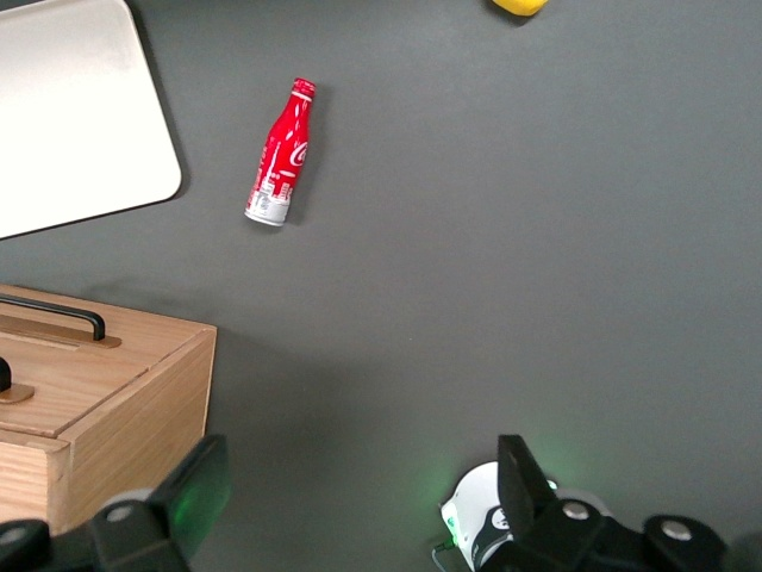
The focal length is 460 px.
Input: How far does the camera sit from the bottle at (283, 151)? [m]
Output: 0.577 m.
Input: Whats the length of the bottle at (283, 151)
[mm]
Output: 187 mm.
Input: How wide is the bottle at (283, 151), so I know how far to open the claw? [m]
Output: 0.052 m.
